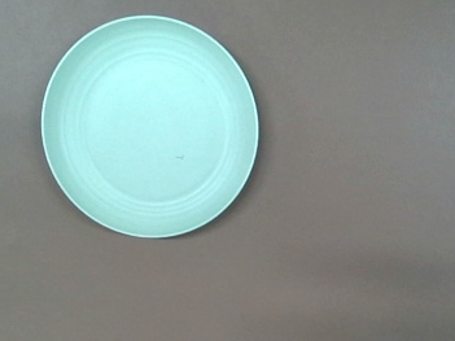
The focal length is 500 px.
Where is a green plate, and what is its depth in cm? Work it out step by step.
Pixel: (149, 110)
Opposite edges: (149, 16), (149, 236)
Size in the image = 236 - 16 = 220 px
Actual size ≈ 23.0 cm
Depth = focal length * actual size / size in the image = 500 * 23.0 / 220 = 52.3 cm
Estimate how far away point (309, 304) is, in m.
0.589
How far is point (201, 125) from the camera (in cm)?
54.1
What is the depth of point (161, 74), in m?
0.531
